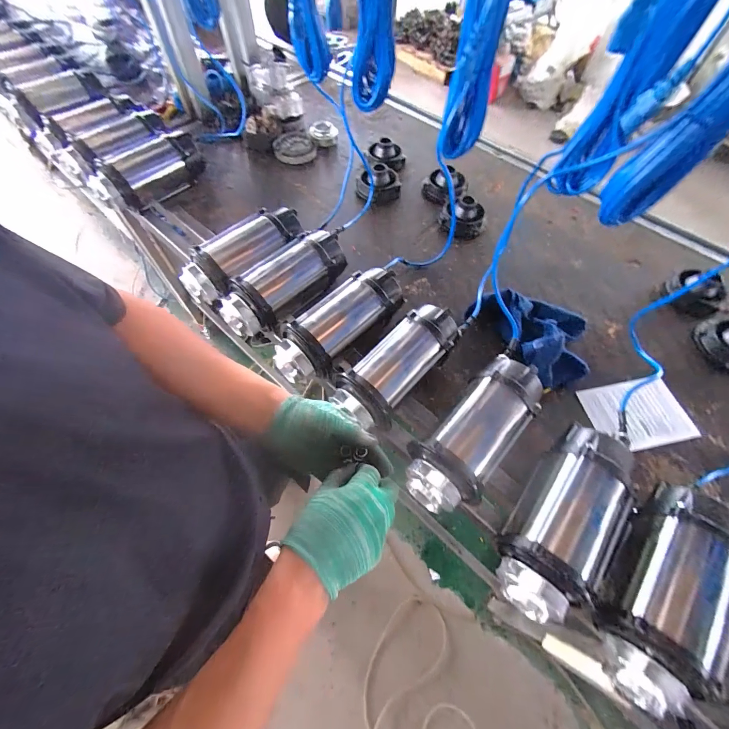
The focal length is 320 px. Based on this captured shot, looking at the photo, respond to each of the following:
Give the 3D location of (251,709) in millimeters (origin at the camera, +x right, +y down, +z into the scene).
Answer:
(-86, 262, 247)

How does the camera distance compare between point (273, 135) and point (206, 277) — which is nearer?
point (206, 277)

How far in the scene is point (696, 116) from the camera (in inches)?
13.68

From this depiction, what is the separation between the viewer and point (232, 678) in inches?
10.03

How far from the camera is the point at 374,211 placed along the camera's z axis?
3.240ft

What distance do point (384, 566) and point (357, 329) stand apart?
3.564 feet

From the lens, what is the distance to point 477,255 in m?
0.923

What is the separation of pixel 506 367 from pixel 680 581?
378 millimetres

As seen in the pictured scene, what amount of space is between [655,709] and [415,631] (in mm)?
983

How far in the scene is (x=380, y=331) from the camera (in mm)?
712

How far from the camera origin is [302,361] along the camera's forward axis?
0.634 meters

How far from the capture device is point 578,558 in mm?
471

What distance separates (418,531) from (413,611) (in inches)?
10.90

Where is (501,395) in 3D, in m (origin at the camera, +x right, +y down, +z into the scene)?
(0.245, 0.056, 0.581)

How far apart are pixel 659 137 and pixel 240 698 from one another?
2.276ft

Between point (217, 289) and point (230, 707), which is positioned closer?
point (230, 707)

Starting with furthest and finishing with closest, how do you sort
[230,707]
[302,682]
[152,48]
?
[152,48] → [302,682] → [230,707]

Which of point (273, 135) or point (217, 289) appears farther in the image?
point (273, 135)

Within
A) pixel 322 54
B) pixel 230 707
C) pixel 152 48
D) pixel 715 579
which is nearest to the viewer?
pixel 230 707

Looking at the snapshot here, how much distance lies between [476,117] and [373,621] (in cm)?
150.3

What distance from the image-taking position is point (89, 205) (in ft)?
6.770

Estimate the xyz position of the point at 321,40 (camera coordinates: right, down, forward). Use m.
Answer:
(-0.084, -0.635, 0.636)

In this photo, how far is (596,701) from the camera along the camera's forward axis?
3.661ft
